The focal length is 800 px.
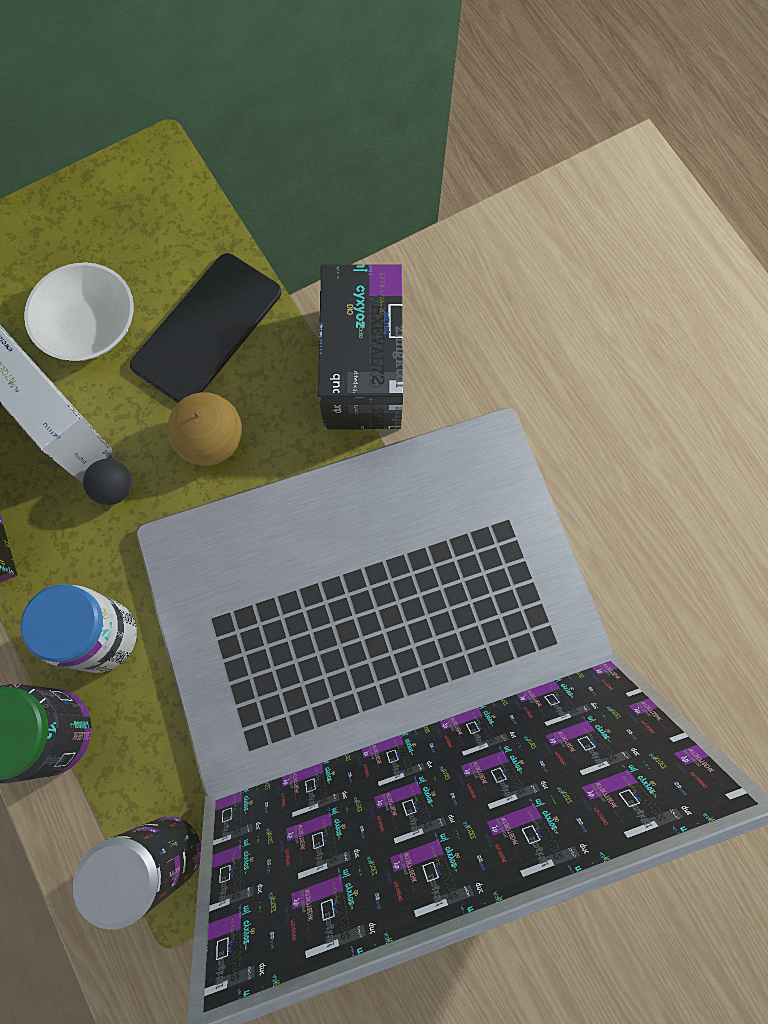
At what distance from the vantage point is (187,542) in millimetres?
681

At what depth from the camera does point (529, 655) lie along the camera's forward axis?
65.7 cm

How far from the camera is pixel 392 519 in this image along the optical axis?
0.69 meters

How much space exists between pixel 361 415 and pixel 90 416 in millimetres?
247

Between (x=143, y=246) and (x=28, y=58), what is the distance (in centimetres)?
24.5

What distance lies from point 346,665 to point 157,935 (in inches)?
9.74

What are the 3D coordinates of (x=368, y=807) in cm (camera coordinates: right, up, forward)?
(-1.1, -20.5, 55.8)

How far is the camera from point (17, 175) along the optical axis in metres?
0.93

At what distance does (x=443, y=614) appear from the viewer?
26.16 inches

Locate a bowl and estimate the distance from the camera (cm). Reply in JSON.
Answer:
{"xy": [79, 311], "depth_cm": 74.5}

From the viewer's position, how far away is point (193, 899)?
620 millimetres

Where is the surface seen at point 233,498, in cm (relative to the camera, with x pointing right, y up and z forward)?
(-12.9, 1.2, 69.1)

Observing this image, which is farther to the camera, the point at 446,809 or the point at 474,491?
the point at 474,491

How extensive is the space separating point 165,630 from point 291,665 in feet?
0.36

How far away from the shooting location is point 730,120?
6.029 ft

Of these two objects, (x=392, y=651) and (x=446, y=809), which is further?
(x=392, y=651)

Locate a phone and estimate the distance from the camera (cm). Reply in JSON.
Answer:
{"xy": [206, 328], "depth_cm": 73.6}

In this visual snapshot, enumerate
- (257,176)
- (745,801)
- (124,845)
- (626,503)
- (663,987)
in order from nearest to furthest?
(745,801)
(124,845)
(663,987)
(626,503)
(257,176)

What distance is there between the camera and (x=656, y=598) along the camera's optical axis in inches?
26.86
